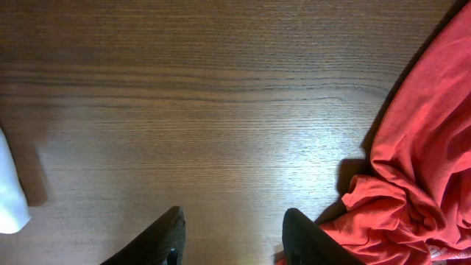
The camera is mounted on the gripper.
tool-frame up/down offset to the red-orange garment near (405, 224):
121 millimeters down
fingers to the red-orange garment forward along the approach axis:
115 millimeters
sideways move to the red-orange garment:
180 millimeters to the right
